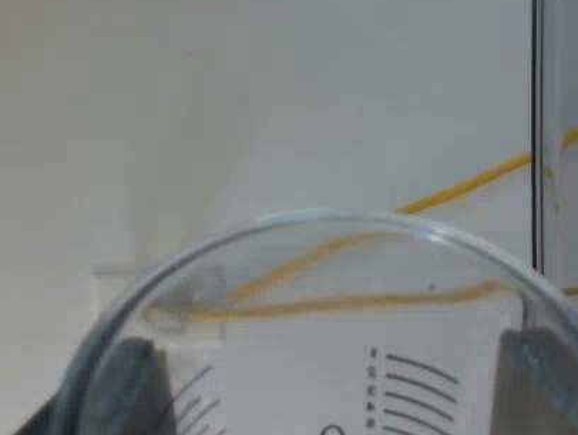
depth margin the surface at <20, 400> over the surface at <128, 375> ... 767 mm
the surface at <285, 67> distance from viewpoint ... 861 mm
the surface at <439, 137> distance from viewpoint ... 879 mm
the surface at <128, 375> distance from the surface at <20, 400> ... 822 mm
